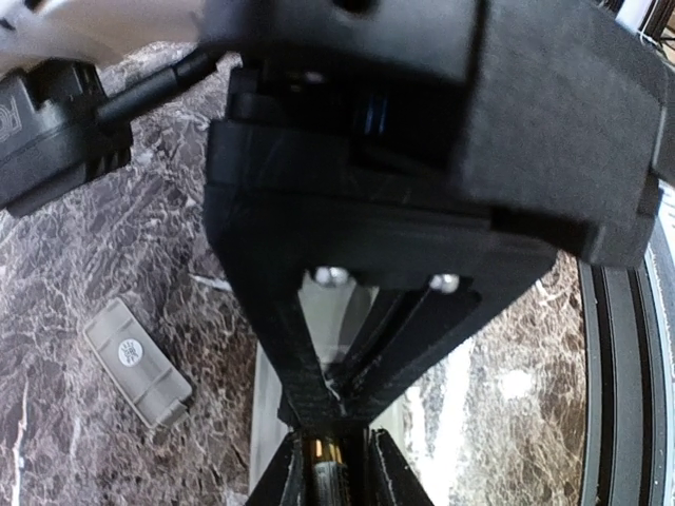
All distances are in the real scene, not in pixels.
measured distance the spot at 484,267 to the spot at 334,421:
2.3 inches
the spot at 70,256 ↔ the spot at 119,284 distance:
1.5 inches
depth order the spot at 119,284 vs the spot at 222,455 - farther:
The spot at 119,284
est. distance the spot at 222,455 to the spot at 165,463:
0.9 inches
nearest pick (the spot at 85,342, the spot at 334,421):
The spot at 334,421
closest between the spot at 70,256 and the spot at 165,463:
The spot at 165,463
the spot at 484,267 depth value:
2.4 inches
